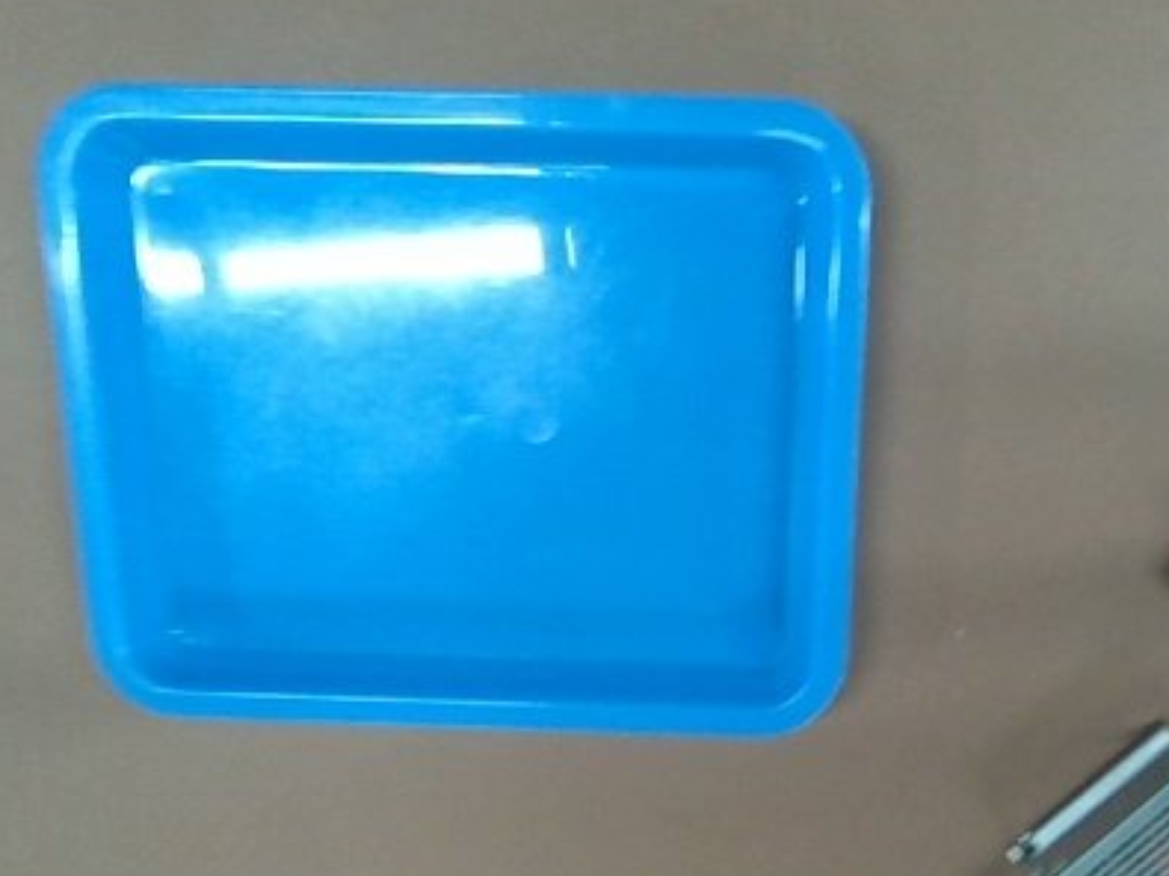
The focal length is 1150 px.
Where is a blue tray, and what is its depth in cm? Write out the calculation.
Pixel: (463, 392)
Edges: (66, 400), (856, 418)
Apparent size = sqrt((856 - 66)^2 + (418 - 400)^2) = 790 px
Actual size ≈ 33.4 cm
Distance from the camera = focal length * actual size / apparent size = 1150 * 33.4 / 790 = 48.6 cm
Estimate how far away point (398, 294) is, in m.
0.494
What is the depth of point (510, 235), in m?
0.488
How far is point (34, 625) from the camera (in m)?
0.532
